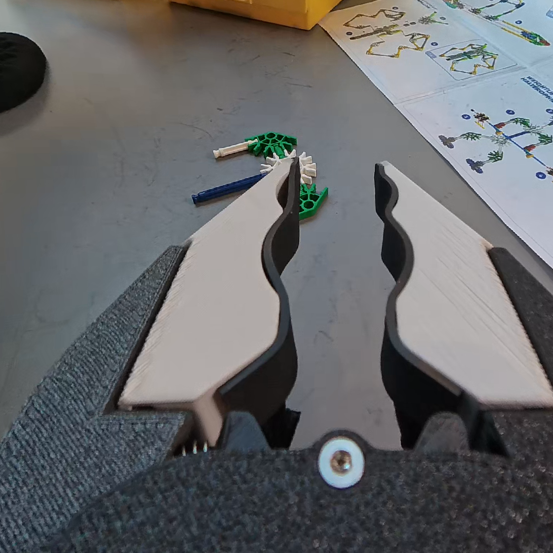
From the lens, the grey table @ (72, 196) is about 0.28 m away.
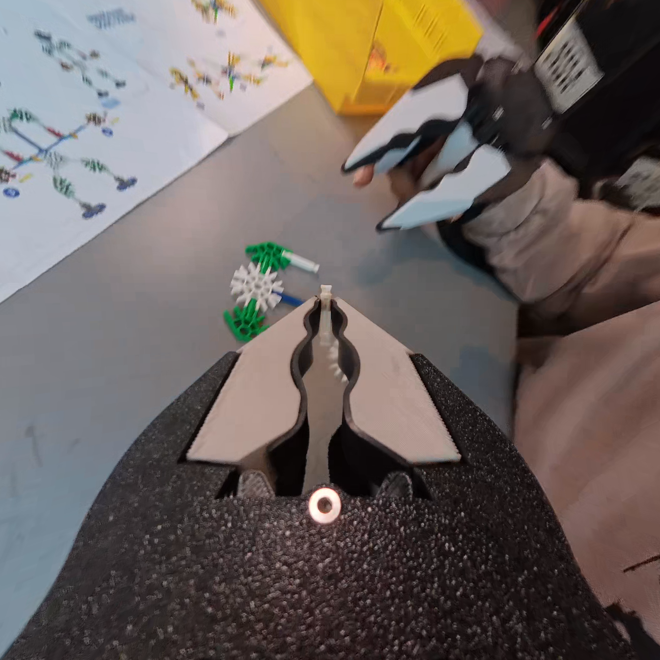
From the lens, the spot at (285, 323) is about 0.11 m away.
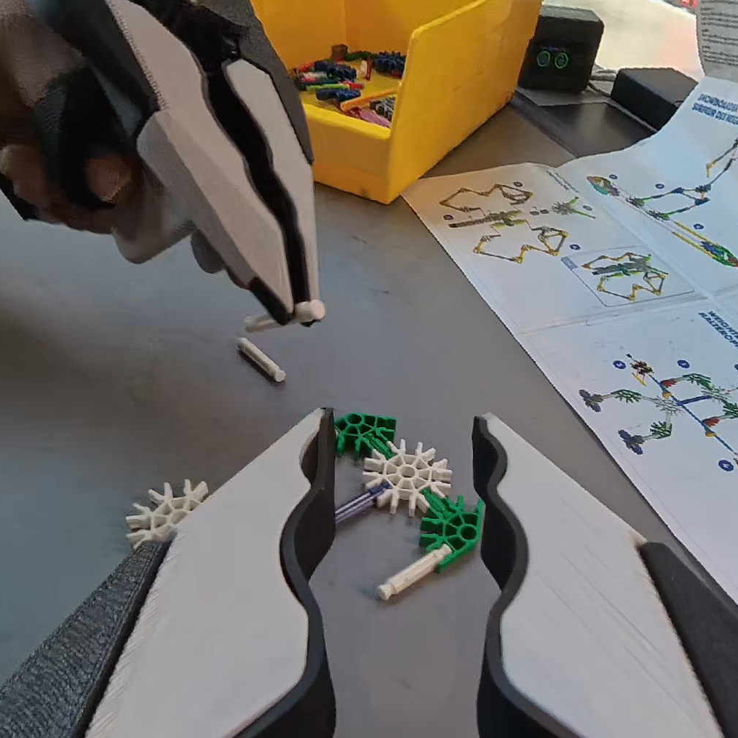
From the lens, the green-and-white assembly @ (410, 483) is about 0.24 m away.
